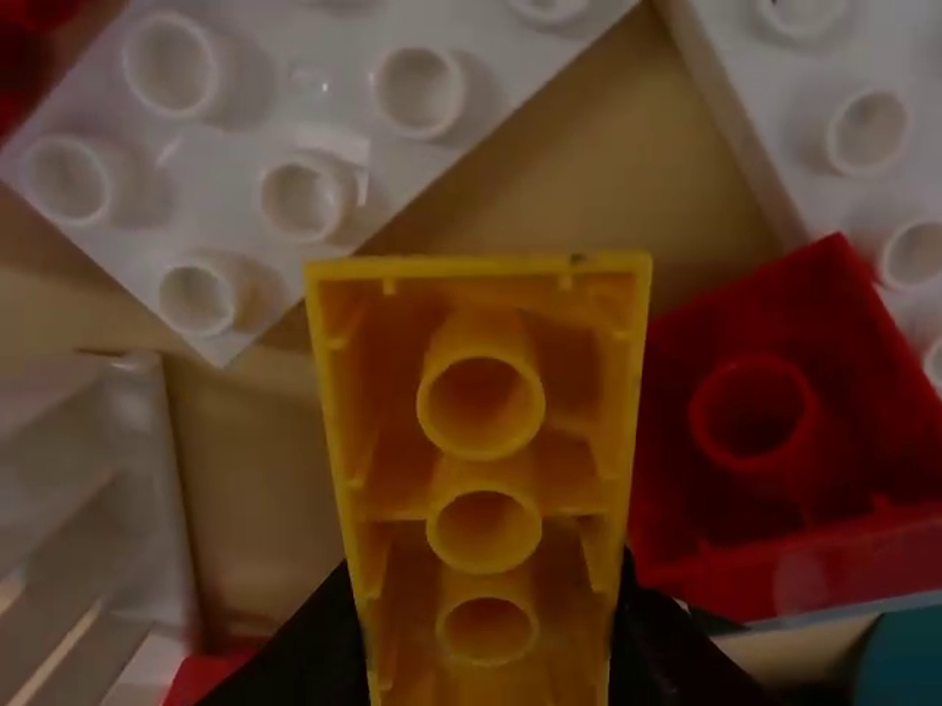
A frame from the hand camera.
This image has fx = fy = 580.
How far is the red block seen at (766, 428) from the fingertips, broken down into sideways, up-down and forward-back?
right: 0.03 m, then up: 0.03 m, then back: 0.01 m
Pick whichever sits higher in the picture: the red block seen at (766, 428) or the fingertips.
the red block seen at (766, 428)
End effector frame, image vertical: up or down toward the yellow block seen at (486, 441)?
up
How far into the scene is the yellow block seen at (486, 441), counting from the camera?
0.06 m
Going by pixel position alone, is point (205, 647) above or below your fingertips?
below
